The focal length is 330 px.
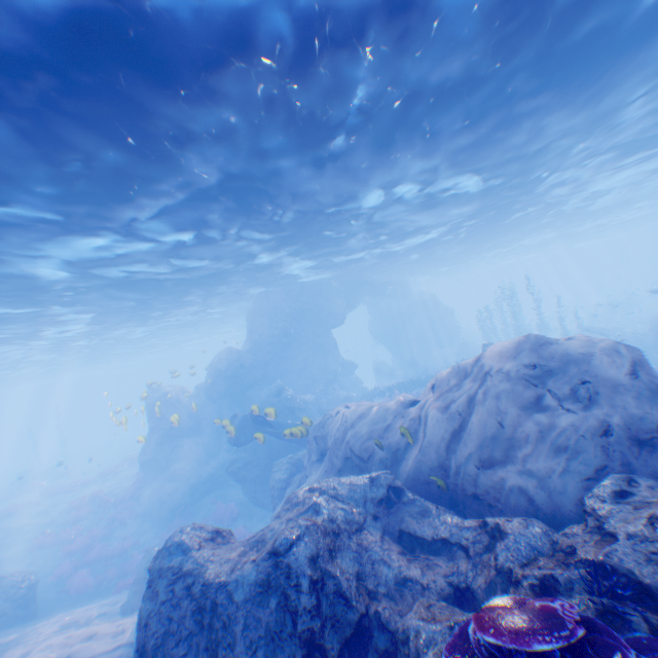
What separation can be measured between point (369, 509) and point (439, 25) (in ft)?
34.2

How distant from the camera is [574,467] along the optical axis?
5723 millimetres

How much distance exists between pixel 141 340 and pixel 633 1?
44.2 m

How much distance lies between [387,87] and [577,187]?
2076 cm

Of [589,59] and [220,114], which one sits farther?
[589,59]

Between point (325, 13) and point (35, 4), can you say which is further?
point (325, 13)

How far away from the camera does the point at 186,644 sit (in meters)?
5.12

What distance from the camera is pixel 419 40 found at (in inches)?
287

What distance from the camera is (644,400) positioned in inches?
226

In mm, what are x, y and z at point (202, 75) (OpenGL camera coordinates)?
(-2614, 5218, -6773)

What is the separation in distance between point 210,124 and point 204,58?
1.84 metres

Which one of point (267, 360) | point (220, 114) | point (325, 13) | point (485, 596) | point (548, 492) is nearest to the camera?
point (485, 596)

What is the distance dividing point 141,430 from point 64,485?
113 ft

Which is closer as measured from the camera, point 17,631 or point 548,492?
point 548,492

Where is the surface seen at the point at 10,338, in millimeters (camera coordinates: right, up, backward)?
(-22457, -689, -23219)

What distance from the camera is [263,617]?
4832 millimetres

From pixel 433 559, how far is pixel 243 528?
50.6ft

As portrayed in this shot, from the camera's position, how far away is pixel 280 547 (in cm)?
545

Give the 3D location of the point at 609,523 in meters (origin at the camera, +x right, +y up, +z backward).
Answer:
(3.70, -2.57, -4.34)

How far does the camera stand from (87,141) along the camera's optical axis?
7695 mm

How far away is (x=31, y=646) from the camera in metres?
9.08

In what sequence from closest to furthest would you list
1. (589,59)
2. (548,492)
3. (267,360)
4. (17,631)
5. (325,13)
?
(548,492) < (325,13) < (589,59) < (17,631) < (267,360)

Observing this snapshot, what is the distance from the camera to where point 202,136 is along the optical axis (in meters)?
8.48
